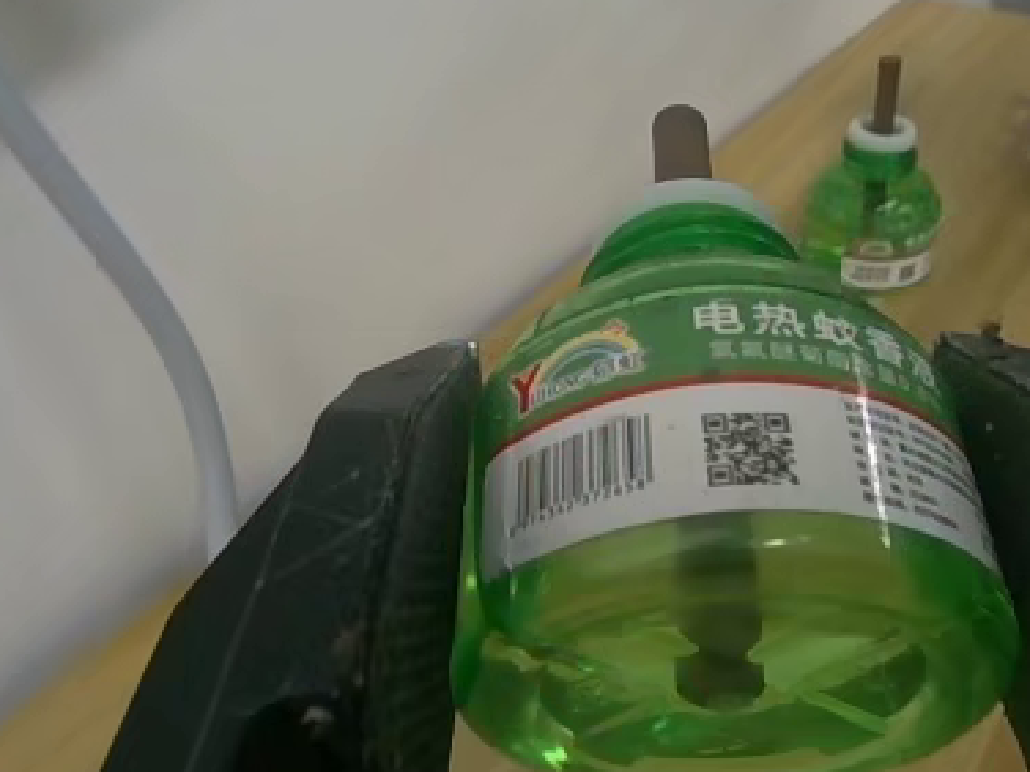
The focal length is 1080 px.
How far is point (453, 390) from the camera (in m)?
0.086
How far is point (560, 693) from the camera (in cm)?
7.9
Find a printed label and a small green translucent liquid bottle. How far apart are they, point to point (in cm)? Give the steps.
Printed label: pixel (721, 444), depth ~ 7.2 cm
Small green translucent liquid bottle: pixel (735, 589), depth ~ 6.9 cm
Gap in the image plane ~ 0.9 cm
Depth gap = 7.2 - 6.9 = 0.3 cm
Total distance = sqrt(gap in the image plane**2 + depth gap**2) = sqrt(0.9**2 + 0.3**2) = 0.9 cm
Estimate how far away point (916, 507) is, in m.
0.073
